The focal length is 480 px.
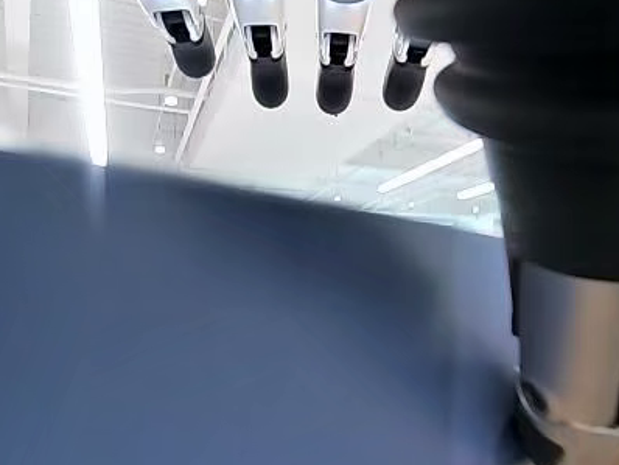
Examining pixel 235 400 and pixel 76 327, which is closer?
pixel 235 400

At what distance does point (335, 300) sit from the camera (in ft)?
0.317

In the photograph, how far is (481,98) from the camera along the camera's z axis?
0.214ft

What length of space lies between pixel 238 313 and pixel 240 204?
21 mm

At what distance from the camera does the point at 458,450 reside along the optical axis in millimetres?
95

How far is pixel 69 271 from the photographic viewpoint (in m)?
0.096

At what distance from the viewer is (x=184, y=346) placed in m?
0.083

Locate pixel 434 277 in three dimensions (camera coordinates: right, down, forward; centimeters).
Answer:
(2.7, 1.0, 10.8)

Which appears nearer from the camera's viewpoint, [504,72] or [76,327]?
[504,72]

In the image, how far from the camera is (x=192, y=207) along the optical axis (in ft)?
0.297

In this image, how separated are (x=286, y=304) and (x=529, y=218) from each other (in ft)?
0.146

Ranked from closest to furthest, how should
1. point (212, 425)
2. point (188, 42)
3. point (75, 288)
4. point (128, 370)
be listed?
point (212, 425)
point (75, 288)
point (128, 370)
point (188, 42)

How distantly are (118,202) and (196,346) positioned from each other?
29mm

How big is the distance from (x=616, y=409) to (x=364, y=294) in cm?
4.7

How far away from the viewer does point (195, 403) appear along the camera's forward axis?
0.081 metres

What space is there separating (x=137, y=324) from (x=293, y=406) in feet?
0.110

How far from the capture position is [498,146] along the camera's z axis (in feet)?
0.227

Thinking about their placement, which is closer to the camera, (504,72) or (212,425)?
(504,72)

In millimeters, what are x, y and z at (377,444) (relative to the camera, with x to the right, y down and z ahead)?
(12, 38, 90)

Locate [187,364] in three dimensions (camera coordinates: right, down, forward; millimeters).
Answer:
(-20, 22, 82)

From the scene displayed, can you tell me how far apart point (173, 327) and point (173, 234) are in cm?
1.7

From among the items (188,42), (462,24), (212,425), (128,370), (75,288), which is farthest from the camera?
(188,42)

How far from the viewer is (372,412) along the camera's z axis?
0.302ft
